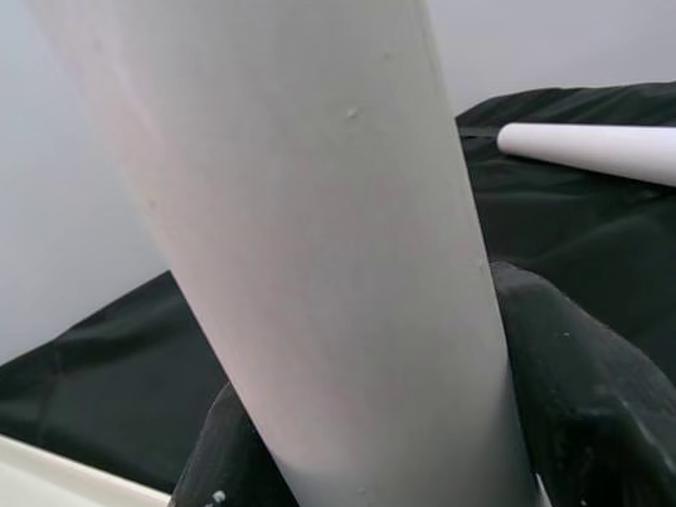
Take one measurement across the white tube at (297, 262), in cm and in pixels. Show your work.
Real span ~ 3.6 cm
Opposite edges: (197, 315), (464, 175)
Span in the image = sqrt((464 - 197)**2 + (315 - 175)**2) = 301 px
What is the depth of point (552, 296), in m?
0.071
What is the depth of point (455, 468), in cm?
6.3
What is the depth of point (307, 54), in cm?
5.1
